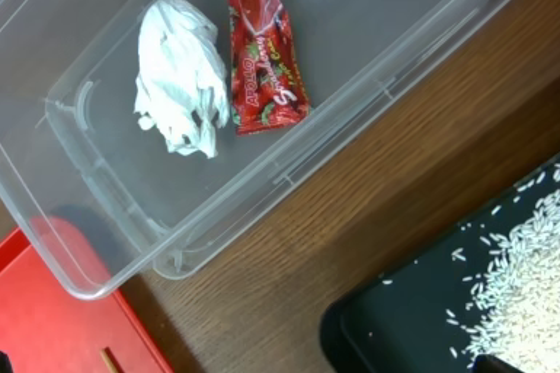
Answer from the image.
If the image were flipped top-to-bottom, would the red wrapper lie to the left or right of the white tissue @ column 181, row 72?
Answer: right
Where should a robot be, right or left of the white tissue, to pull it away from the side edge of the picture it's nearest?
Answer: right
